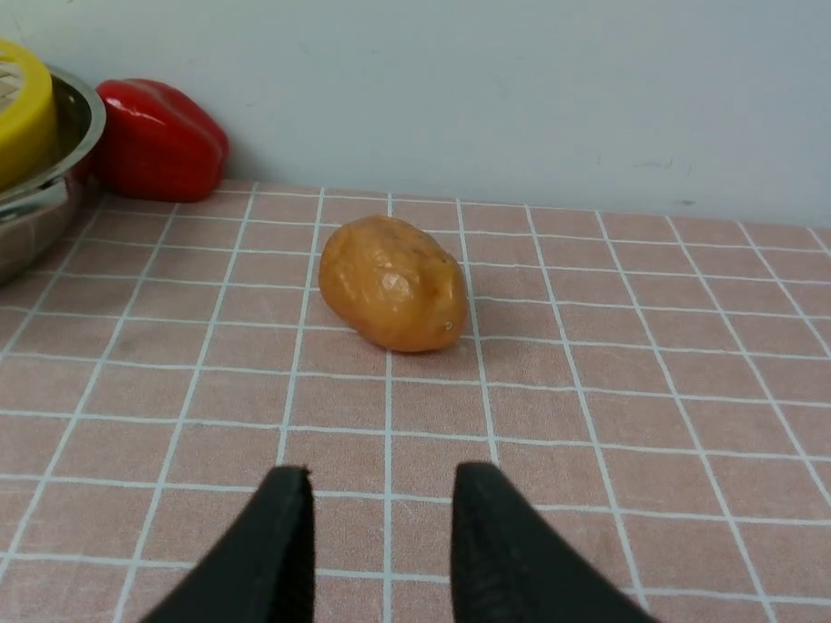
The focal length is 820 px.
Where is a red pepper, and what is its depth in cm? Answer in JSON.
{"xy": [160, 153], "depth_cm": 53.9}
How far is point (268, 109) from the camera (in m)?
0.576
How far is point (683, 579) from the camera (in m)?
0.323
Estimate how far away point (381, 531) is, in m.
0.336
